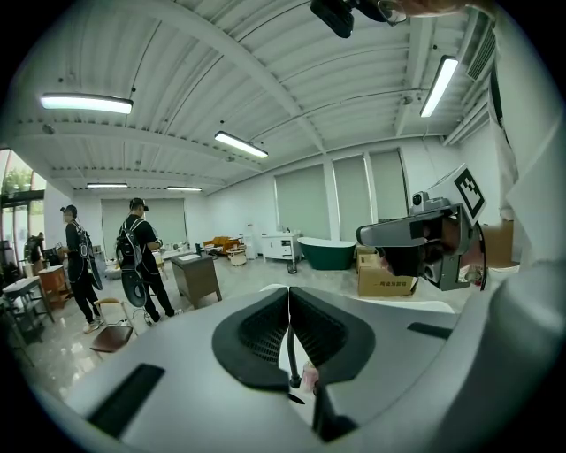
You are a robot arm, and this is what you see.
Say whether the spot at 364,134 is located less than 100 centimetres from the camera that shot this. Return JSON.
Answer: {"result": false}
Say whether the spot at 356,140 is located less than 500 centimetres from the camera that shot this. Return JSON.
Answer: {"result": true}
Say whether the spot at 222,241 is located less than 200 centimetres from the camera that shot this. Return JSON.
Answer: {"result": false}
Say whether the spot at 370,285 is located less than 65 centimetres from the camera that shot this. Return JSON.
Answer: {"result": false}
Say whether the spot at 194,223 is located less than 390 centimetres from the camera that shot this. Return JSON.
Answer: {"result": false}
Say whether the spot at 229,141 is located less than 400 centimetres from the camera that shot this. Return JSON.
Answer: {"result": true}
